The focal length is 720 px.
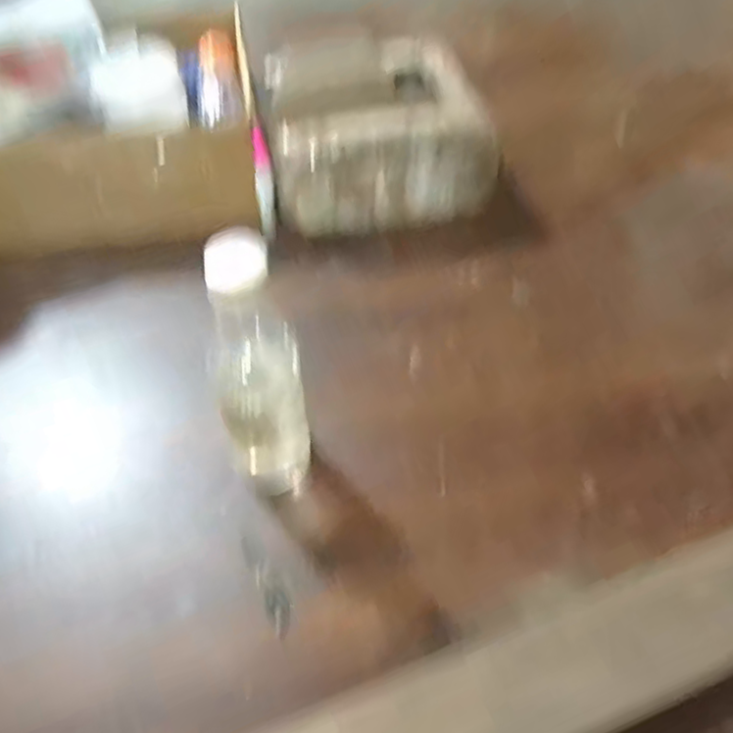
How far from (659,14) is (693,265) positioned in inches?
26.29

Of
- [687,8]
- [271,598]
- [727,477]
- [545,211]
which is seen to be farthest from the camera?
[687,8]

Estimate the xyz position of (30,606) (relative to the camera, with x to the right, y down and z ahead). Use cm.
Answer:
(-24.1, 17.2, 51.3)

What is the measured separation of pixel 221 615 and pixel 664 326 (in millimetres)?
476

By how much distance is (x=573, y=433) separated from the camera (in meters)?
0.604

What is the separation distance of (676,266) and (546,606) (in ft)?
1.294

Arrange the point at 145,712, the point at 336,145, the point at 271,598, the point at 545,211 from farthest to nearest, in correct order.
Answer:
1. the point at 545,211
2. the point at 336,145
3. the point at 271,598
4. the point at 145,712

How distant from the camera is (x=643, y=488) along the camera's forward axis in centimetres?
57.0

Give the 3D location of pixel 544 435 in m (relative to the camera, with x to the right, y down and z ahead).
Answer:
(0.150, 0.058, 0.603)

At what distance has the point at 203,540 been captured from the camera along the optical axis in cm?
53.6

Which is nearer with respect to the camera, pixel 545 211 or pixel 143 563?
pixel 143 563

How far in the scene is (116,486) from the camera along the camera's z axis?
22.42 inches

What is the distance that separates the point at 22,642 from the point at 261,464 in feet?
0.673

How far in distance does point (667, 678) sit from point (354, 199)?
50.1cm

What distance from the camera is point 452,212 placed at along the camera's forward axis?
0.766 metres

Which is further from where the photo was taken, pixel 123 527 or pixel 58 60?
pixel 58 60

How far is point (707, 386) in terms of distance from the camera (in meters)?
0.647

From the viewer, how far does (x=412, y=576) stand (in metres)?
0.521

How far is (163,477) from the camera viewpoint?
0.573m

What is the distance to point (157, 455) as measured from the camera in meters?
0.588

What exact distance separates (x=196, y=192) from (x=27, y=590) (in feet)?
1.370

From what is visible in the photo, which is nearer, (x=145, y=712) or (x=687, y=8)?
(x=145, y=712)

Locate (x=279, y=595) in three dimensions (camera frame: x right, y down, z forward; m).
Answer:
(-0.062, 0.164, 0.514)
